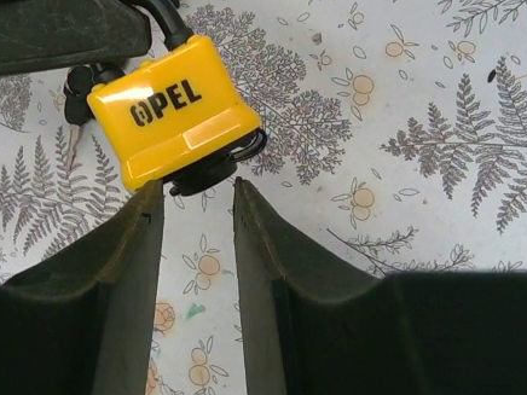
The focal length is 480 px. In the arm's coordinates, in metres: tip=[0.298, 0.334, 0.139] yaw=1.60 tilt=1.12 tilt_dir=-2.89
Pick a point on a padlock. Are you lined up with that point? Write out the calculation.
Padlock: pixel (172, 111)
Where the gripper would land, going straight down: (211, 194)
Error right in the image ≈ -0.005 m
Error up in the image ≈ 0.024 m
Image right, in the arm's axes = (cos(yaw), sin(yaw)) = (cos(1.60), sin(1.60)) = (-0.029, 1.000)
Image up, in the arm's axes = (-sin(yaw), cos(yaw)) = (-1.000, -0.029)
Move = error right × image right + error up × image up = -0.005 × (-0.029, 1.000) + 0.024 × (-1.000, -0.029) = (-0.024, -0.006) m
New position = tip + move = (0.298, 0.334) + (-0.024, -0.006) = (0.274, 0.328) m
Distance to move = √((-0.024)² + (-0.006)²) = 0.025 m
Lined up (within 0.02 m)? 0.025 ≥ 0.02, so no
